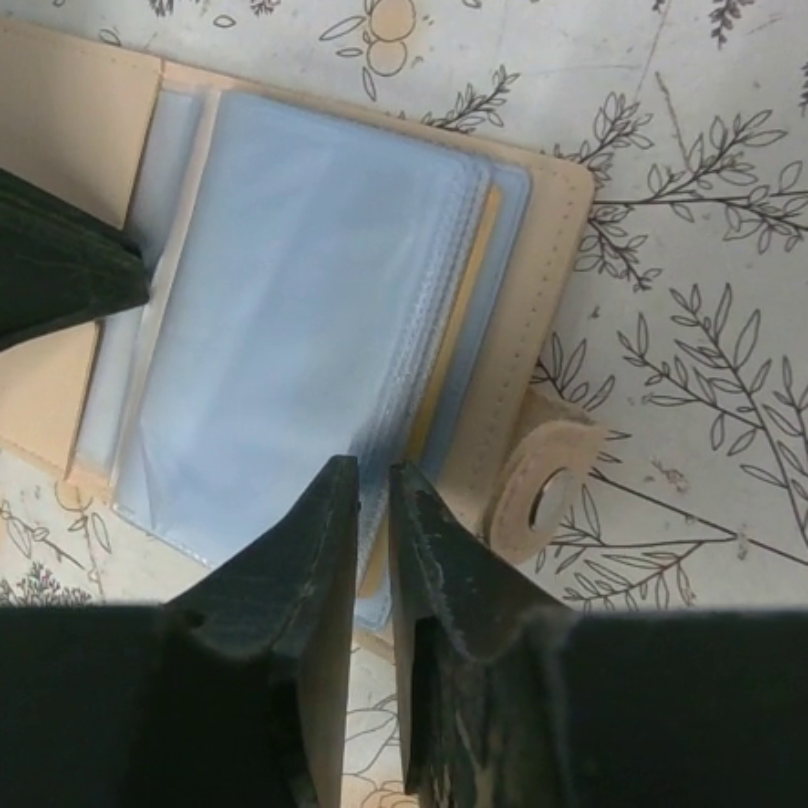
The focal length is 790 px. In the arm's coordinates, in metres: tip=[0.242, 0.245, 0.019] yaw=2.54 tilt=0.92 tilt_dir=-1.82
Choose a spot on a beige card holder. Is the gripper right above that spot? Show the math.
Beige card holder: pixel (59, 92)
Going straight down, the gripper lands at: (378, 474)
Offset right in the picture: about -0.089 m
Offset up in the picture: about 0.088 m
Picture right, in the arm's axes = (cos(yaw), sin(yaw)) = (cos(2.54), sin(2.54)) = (-0.824, 0.566)
Picture up, in the arm's axes = (-sin(yaw), cos(yaw)) = (-0.566, -0.824)
Move = offset right * picture right + offset up * picture up = -0.089 * (-0.824, 0.566) + 0.088 * (-0.566, -0.824) = (0.024, -0.123) m
Goal = tip + move = (0.242, 0.245) + (0.024, -0.123) = (0.266, 0.122) m
Length of the move = sqrt(0.024^2 + (-0.123)^2) = 0.125 m
Lined up (within 0.02 m)? 0.125 >= 0.02, so no
